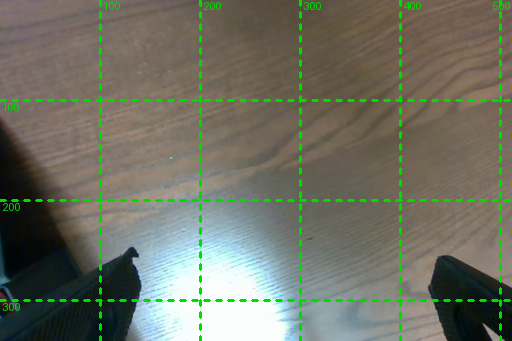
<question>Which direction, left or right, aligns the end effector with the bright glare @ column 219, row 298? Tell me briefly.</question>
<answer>Left, as far as I can tell.</answer>
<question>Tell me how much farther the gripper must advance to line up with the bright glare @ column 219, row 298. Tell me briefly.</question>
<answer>Something like 183 mm.</answer>
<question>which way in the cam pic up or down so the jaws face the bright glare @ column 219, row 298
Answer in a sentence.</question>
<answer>Nudge it down.</answer>
